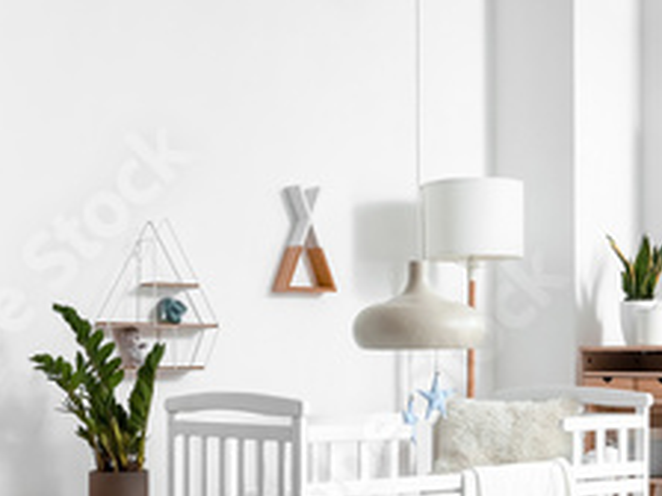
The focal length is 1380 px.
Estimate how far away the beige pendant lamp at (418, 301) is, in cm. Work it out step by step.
Edges: (353, 321), (484, 321)
Physical size ~ 28.5 cm
Size in the image = 484 - 353 = 131 px
Depth = focal length * physical size / size in the image = 1380 * 28.5 / 131 = 300.2 cm
